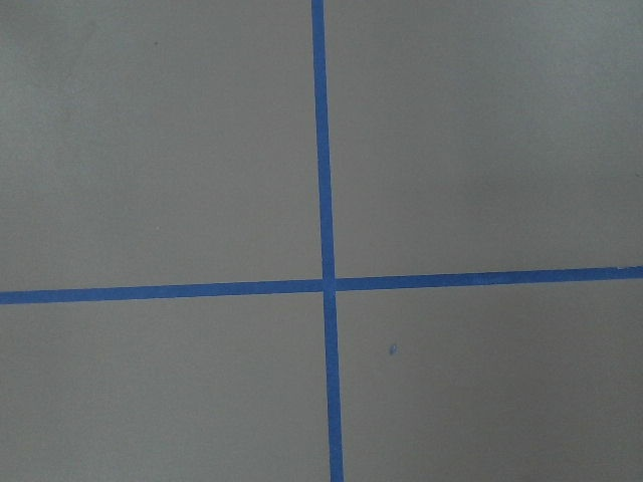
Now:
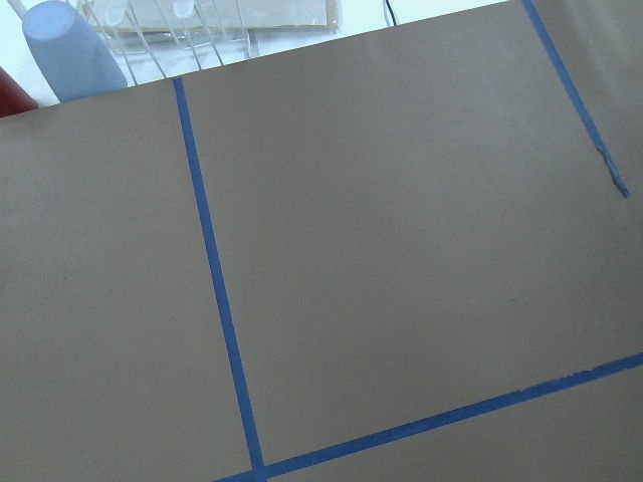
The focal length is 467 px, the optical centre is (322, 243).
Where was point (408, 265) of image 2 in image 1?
[531, 112]
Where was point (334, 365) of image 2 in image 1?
[426, 197]
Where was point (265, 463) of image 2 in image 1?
[336, 276]
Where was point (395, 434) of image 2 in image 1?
[474, 279]
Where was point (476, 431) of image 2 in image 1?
[559, 296]
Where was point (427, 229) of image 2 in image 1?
[562, 78]
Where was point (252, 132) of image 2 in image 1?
out of view
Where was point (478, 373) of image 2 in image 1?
[577, 240]
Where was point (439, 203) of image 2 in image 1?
[583, 52]
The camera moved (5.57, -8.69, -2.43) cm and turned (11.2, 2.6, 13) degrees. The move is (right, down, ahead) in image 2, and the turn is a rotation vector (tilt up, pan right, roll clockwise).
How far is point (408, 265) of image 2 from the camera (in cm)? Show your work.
Same point in image 1: (531, 112)
Lens distortion: small
Without the rotation = (531, 112) rotated by (-11.2, -2.6, -13) degrees = (475, 169)
Parallax in y = 169 − 265 = -96 px
Pixels from centre = 169 − 243 = -74 px
Depth = (focal length × move down − pixels from centre × move ahead) ÷ parallax = (467 × (-8.69) − (-74) × (-2.43)) ÷ (-96) = (-4058.23 − 179.82) ÷ (-96) = -4238.05 ÷ (-96) = 44.1 cm
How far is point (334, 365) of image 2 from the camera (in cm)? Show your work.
Same point in image 1: (426, 197)
Lens distortion: small
Without the rotation = (426, 197) rotated by (-11.2, -2.6, -13) degrees = (401, 268)
Parallax in y = 268 − 365 = -97 px
Pixels from centre = 268 − 243 = 25 px
Depth = (focal length × move down − pixels from centre × move ahead) ÷ parallax = (467 × (-8.69) − 25 × (-2.43)) ÷ (-97) = (-4058.23 − (-60.75)) ÷ (-97) = -3997.48 ÷ (-97) = 41.2 cm
